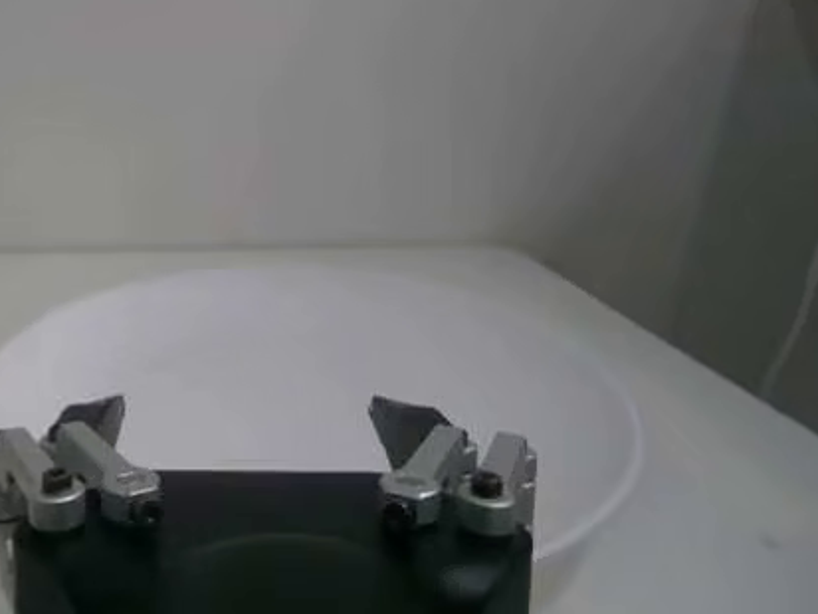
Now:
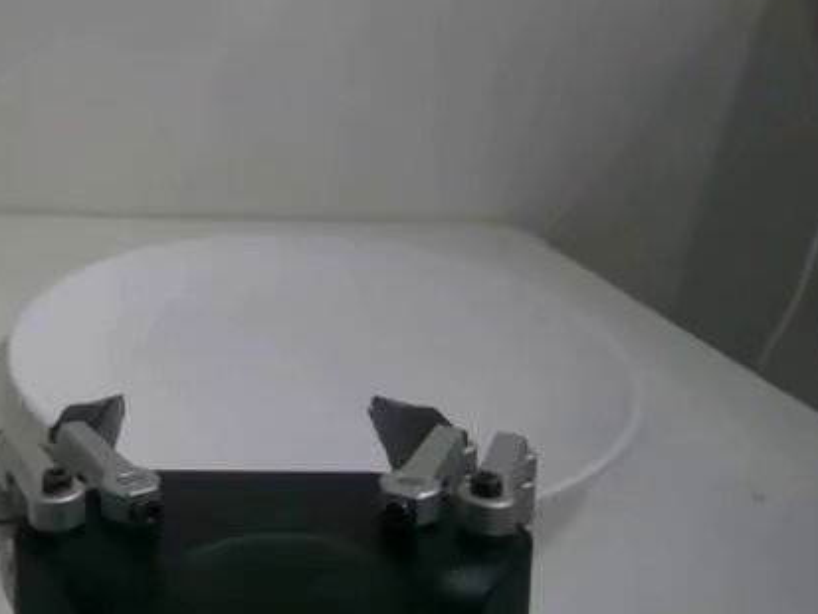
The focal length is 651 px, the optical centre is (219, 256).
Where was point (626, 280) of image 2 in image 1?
[628, 298]
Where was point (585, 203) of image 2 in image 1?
[580, 221]
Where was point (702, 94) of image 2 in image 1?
[693, 106]
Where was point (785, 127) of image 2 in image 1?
[780, 137]
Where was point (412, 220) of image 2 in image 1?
[404, 245]
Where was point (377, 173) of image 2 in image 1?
[365, 198]
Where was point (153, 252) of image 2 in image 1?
[131, 292]
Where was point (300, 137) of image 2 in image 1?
[285, 165]
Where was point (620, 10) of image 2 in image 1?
[605, 25]
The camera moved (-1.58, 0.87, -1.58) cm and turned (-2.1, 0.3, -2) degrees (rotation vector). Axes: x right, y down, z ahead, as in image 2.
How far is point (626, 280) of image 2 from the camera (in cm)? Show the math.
Match in image 1: (628, 298)
Lens distortion: small
With the camera's turn undone = (628, 298) rotated by (2.1, -0.3, 2) degrees = (621, 288)
Disparity in y = 288 - 280 = 8 px, too small to triangulate
Depth ≈ 69.6 cm
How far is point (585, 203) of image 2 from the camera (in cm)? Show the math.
Match in image 1: (580, 221)
Lens distortion: small
With the camera's turn undone = (580, 221) rotated by (2.1, -0.3, 2) degrees = (578, 210)
Disparity in x = 578 - 585 = -7 px, too small to triangulate
Depth ≈ 66.5 cm
